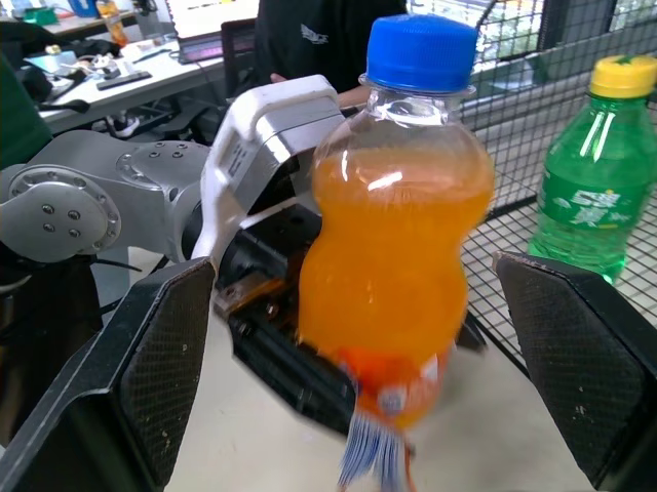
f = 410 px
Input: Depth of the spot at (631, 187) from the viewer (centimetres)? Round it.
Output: I'd estimate 23 cm.
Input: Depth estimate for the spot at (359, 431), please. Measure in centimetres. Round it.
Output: I'd say 12 cm.
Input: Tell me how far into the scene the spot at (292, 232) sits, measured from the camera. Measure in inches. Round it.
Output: Looks like 6 in.
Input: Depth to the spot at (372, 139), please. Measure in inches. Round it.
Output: Close to 4 in.
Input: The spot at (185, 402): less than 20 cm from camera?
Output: yes
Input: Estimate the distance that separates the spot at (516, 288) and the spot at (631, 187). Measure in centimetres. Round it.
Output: I get 20 cm.
